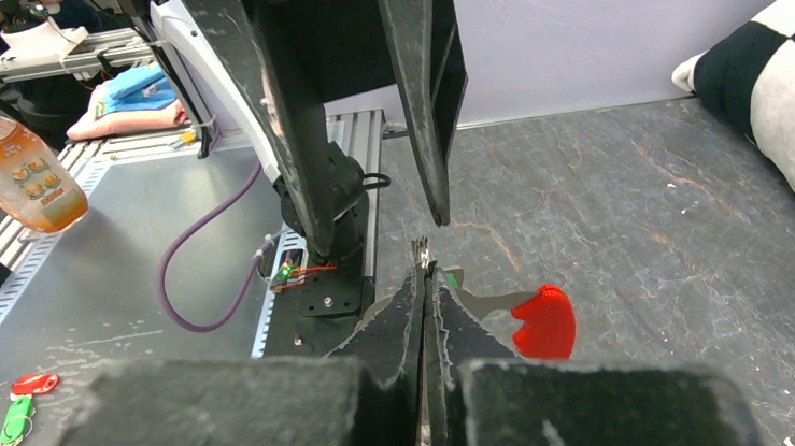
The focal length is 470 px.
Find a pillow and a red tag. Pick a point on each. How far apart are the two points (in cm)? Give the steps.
Pillow: at (789, 80), depth ~ 48.7 cm
Red tag: at (34, 384), depth ~ 49.5 cm
Offset across the image ~ 86.7 cm
Depth offset = 49.5 - 48.7 = 0.8 cm
Total distance = sqrt(offset across the image**2 + depth offset**2) = sqrt(86.7**2 + 0.8**2) = 86.7 cm
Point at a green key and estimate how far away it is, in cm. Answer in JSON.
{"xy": [18, 415], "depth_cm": 46.7}
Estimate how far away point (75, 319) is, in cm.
55.6
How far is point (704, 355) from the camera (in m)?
0.435
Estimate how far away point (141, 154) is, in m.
0.793
